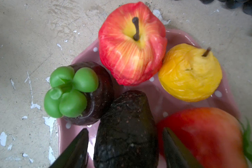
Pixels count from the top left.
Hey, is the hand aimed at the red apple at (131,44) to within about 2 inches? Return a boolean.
False

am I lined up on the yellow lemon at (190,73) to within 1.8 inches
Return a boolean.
False

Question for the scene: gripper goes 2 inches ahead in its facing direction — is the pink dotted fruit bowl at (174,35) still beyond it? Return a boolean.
True

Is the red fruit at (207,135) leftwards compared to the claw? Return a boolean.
False

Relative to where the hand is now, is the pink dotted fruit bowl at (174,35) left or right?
Right.

